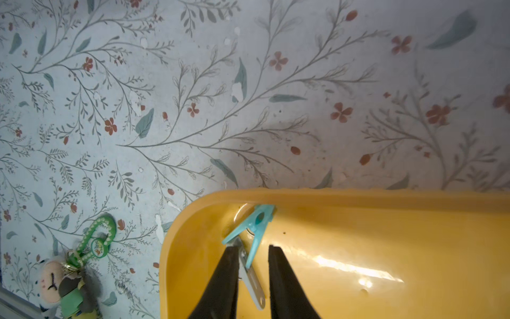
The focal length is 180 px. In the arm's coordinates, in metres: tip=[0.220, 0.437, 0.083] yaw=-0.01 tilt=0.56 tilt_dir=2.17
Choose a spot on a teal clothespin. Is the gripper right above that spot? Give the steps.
Teal clothespin: at (255, 223)
Going straight down, the gripper lands at: (276, 221)
Gap right in the image ≈ -0.014 m
Gap up in the image ≈ 0.001 m
Image right, in the arm's axes = (cos(yaw), sin(yaw)) = (cos(-0.01), sin(-0.01)) = (1.000, -0.010)
Image up, in the arm's axes = (-sin(yaw), cos(yaw)) = (0.010, 1.000)
Move = gap right × image right + gap up × image up = -0.014 × (1.000, -0.010) + 0.001 × (0.010, 1.000) = (-0.014, 0.001) m
New position = tip + move = (0.220, 0.437) + (-0.014, 0.001) = (0.206, 0.438) m
Length of the move = √((-0.014)² + 0.001²) = 0.014 m
Lined up (within 0.02 m)? 0.014 < 0.02, so yes
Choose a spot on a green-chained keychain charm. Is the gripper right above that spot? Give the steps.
Green-chained keychain charm: at (96, 243)
Going straight down, the gripper lands at: (276, 221)
Gap right in the image ≈ -0.208 m
Gap up in the image ≈ -0.047 m
Image right, in the arm's axes = (cos(yaw), sin(yaw)) = (cos(-0.01), sin(-0.01)) = (1.000, -0.010)
Image up, in the arm's axes = (-sin(yaw), cos(yaw)) = (0.010, 1.000)
Move = gap right × image right + gap up × image up = -0.208 × (1.000, -0.010) + (-0.047) × (0.010, 1.000) = (-0.208, -0.045) m
New position = tip + move = (0.220, 0.437) + (-0.208, -0.045) = (0.012, 0.392) m
Length of the move = √((-0.208)² + (-0.045)²) = 0.213 m
Lined up (within 0.02 m)? 0.213 ≥ 0.02, so no
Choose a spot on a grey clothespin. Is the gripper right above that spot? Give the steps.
Grey clothespin: at (252, 285)
Going straight down, the gripper lands at: (276, 221)
Gap right in the image ≈ -0.017 m
Gap up in the image ≈ -0.047 m
Image right, in the arm's axes = (cos(yaw), sin(yaw)) = (cos(-0.01), sin(-0.01)) = (1.000, -0.010)
Image up, in the arm's axes = (-sin(yaw), cos(yaw)) = (0.010, 1.000)
Move = gap right × image right + gap up × image up = -0.017 × (1.000, -0.010) + (-0.047) × (0.010, 1.000) = (-0.017, -0.047) m
New position = tip + move = (0.220, 0.437) + (-0.017, -0.047) = (0.203, 0.390) m
Length of the move = √((-0.017)² + (-0.047)²) = 0.050 m
Lined up (within 0.02 m)? 0.050 ≥ 0.02, so no
